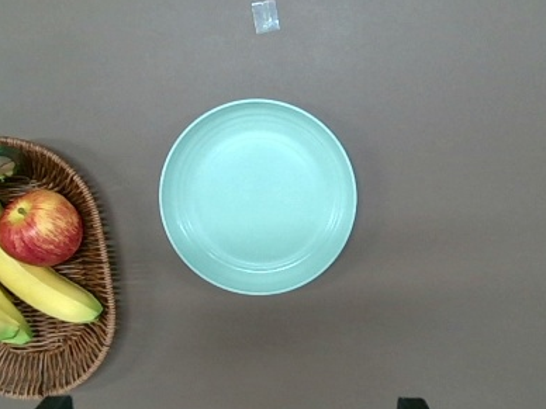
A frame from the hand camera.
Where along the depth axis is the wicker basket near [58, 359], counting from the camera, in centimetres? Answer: 59.6 centimetres.
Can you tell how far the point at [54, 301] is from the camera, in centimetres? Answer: 54.4 centimetres.
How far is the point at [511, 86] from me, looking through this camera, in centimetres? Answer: 54.2 centimetres.
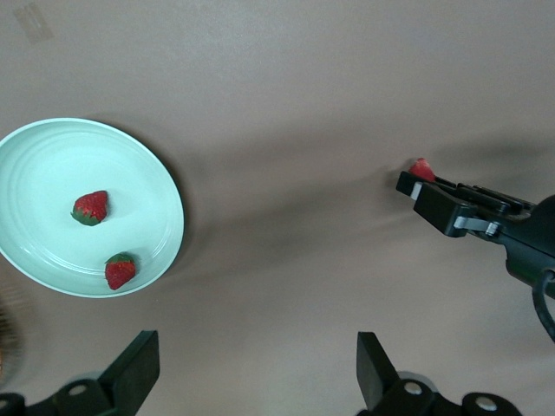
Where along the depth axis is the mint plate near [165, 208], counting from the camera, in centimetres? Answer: 37.0 centimetres.
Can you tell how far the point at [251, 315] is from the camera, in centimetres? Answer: 43.8 centimetres.
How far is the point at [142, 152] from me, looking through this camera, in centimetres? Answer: 34.3 centimetres.
